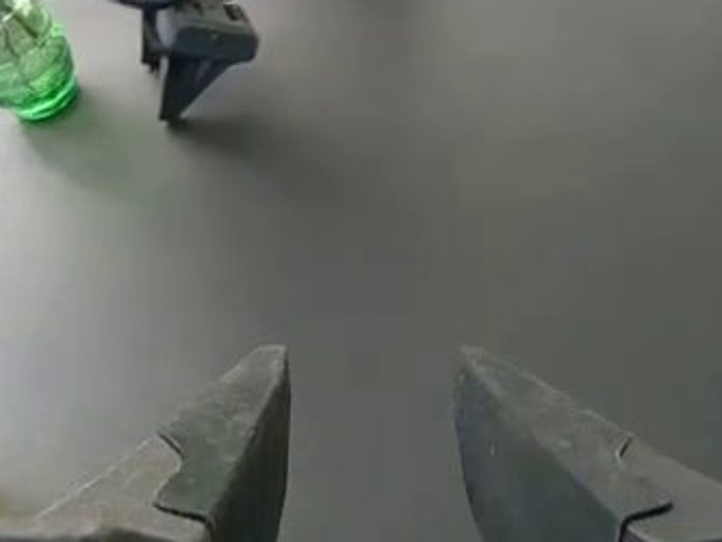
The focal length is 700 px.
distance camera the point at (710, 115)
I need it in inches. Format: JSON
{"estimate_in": 15.1}
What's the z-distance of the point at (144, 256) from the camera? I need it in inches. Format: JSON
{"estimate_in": 15.9}
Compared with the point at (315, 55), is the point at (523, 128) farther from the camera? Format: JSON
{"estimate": false}
